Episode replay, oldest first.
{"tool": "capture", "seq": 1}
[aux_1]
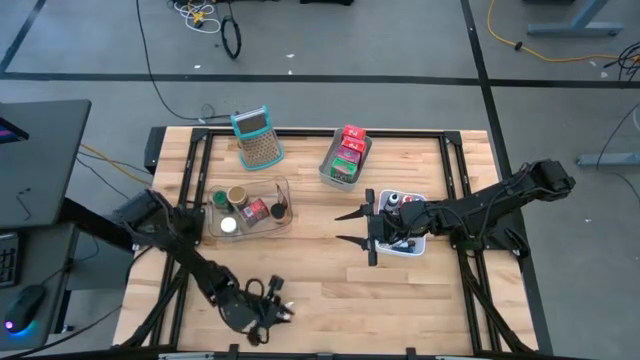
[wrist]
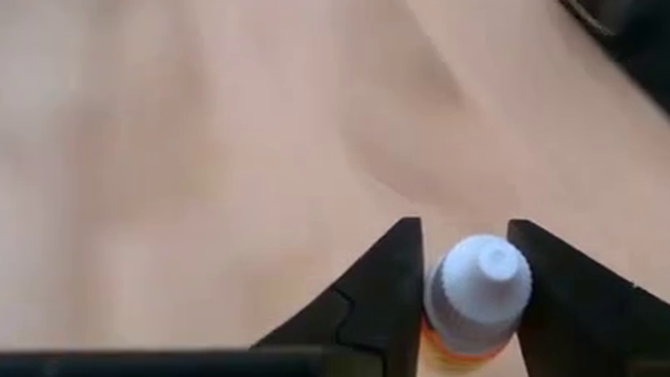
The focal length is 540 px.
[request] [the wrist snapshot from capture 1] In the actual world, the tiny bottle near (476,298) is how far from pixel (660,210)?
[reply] 111 mm
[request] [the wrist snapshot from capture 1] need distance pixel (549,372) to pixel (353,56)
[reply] 177 mm
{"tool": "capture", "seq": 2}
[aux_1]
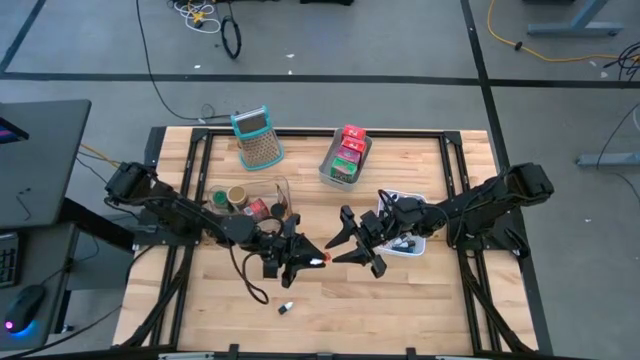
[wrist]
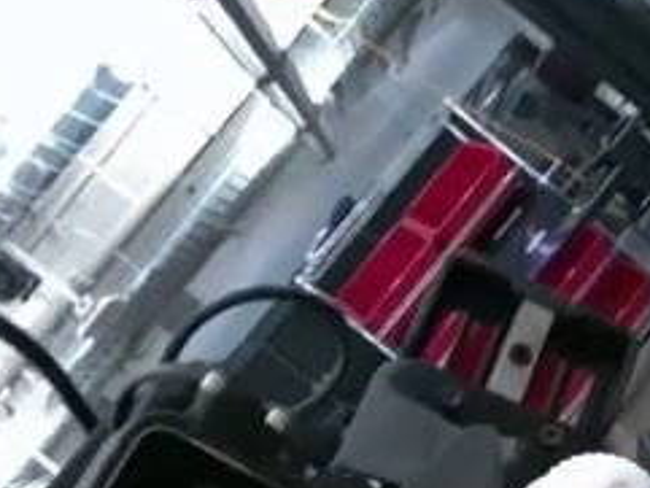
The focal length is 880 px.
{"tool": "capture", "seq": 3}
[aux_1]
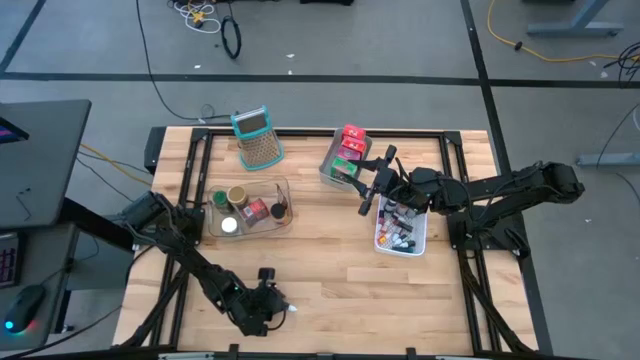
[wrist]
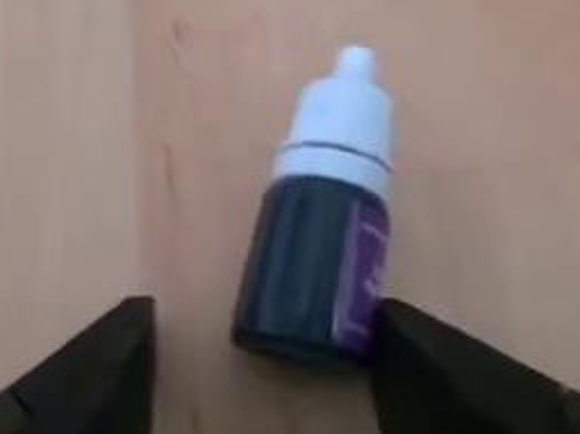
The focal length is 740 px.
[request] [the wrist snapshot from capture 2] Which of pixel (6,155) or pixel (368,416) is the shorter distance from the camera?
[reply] pixel (368,416)
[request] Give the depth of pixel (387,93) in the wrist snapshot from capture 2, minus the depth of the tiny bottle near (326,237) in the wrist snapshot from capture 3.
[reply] 4783 mm
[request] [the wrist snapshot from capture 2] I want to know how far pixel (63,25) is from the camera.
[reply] 4143 mm
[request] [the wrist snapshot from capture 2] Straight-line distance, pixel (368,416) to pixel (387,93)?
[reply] 4773 mm
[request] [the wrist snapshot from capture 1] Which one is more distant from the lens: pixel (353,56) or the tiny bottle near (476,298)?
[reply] pixel (353,56)
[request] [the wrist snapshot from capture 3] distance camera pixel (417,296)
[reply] 110 mm
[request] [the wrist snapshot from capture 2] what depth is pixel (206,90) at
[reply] 4643 mm
